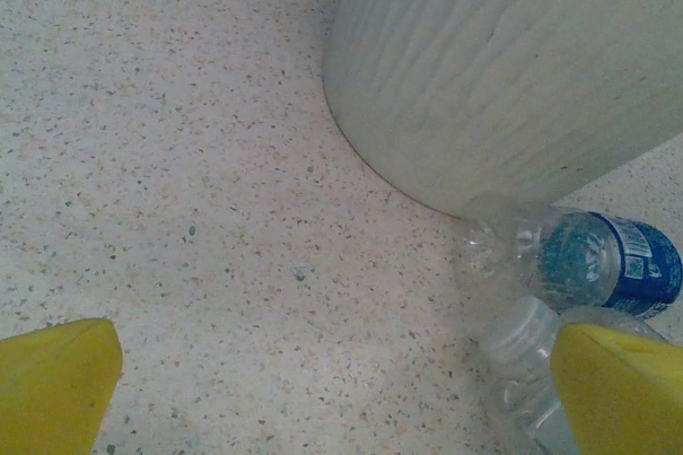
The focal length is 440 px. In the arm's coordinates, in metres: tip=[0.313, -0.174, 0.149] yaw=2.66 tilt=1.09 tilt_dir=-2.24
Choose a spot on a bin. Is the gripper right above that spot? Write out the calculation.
Bin: pixel (510, 49)
Where the gripper would land: (234, 412)
Offset right in the image: about 0.082 m
Offset up in the image: about 0.131 m
Image right, in the arm's axes = (cos(yaw), sin(yaw)) = (cos(2.66), sin(2.66)) = (-0.886, 0.463)
Image up, in the arm's axes = (-sin(yaw), cos(yaw)) = (-0.463, -0.886)
Move = offset right * image right + offset up * image up = 0.082 * (-0.886, 0.463) + 0.131 * (-0.463, -0.886) = (-0.133, -0.078) m
Target = tip + move = (0.313, -0.174) + (-0.133, -0.078) = (0.180, -0.252) m
Distance to move = sqrt((-0.133)^2 + (-0.078)^2) = 0.154 m
Lined up (within 0.02 m)? 0.154 >= 0.02, so no
